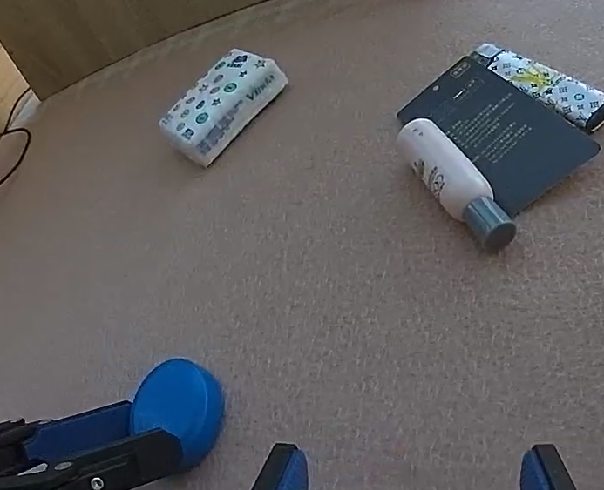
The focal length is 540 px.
Distance of the spot at (268, 72) from the lens?
A. 0.082 metres
B. 0.319 metres
C. 0.162 metres
Answer: B
From where the camera sits, does the spot at (8, 188) lie nearer than the spot at (118, 339)?
A. Yes
B. No
Answer: B
Of the spot at (196, 489) and the spot at (327, 135), which lies nearer to the camera?
A. the spot at (196, 489)
B. the spot at (327, 135)
Answer: A
From the camera's point of view, is the spot at (386, 307) more than 0.32 metres away?
A. No
B. Yes
Answer: A
Give me the depth of the spot at (94, 381).
A. 0.040 metres
B. 0.147 metres
C. 0.280 metres
D. 0.077 metres
Answer: C
Estimate the real-world distance between the spot at (386, 307) and the spot at (118, 339).
A. 0.307 metres
B. 0.160 metres
Answer: B
